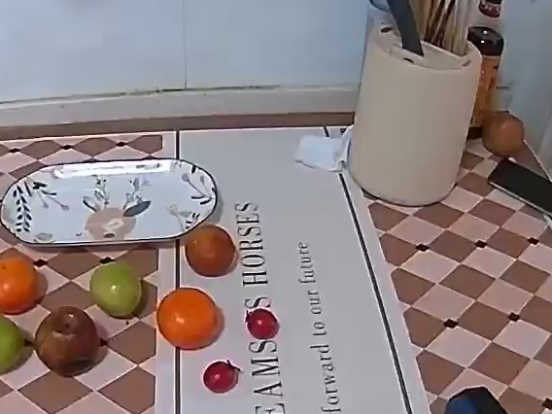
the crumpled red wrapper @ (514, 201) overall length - not in the image
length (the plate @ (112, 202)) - 0.289 m
